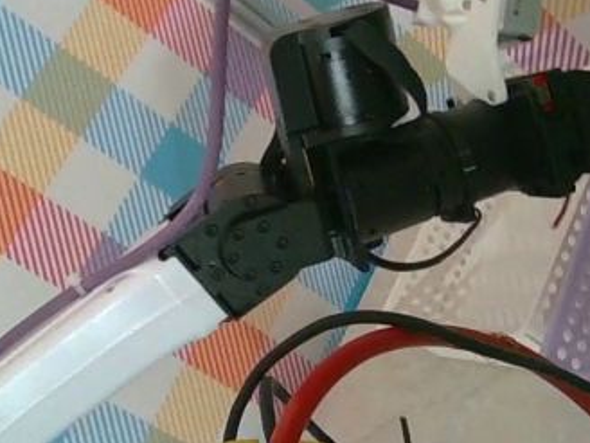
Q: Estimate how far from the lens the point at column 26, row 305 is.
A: About 82 centimetres.
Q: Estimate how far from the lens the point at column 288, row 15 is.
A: Its depth is about 99 centimetres.
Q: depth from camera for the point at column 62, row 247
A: Around 85 centimetres.
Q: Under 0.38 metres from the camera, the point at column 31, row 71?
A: no
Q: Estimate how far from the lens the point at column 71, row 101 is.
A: The point at column 71, row 101 sits about 88 centimetres away.
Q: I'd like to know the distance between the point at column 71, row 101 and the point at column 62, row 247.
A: Somewhere around 18 centimetres.
